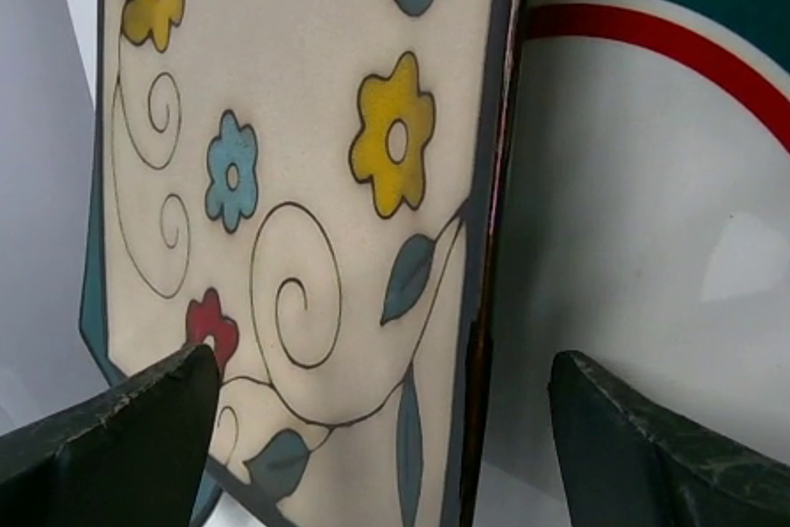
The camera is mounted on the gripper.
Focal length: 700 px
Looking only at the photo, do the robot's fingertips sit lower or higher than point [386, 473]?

higher

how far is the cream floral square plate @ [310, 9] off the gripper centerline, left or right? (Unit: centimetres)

left: 1.9cm

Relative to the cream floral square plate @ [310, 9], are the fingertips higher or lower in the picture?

lower

